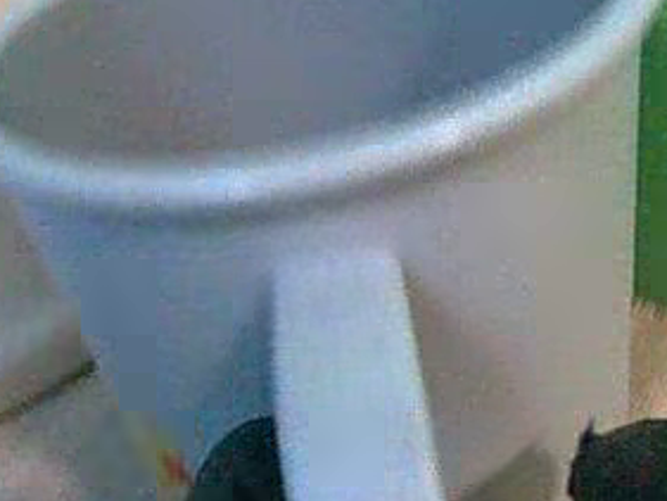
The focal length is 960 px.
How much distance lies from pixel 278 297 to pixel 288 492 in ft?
0.063

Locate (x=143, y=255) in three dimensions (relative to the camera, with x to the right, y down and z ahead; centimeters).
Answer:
(-1.8, 0.1, 9.3)

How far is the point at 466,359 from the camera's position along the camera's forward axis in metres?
0.101

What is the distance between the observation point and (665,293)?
0.175 meters

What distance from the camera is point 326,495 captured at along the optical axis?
71mm

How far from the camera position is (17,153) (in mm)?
99

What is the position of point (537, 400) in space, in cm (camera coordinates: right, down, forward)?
(2.4, 1.8, 11.1)

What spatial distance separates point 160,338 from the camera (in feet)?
0.333

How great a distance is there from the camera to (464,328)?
0.323 ft

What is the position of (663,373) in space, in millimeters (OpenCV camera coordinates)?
(58, 22, 165)

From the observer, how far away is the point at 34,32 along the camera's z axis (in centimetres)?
14.3

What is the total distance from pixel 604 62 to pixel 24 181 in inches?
2.26

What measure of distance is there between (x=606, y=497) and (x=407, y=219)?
0.100 feet

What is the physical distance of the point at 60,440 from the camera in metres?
0.183

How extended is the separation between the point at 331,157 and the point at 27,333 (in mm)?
117

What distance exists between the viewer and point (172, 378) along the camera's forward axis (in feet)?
0.348
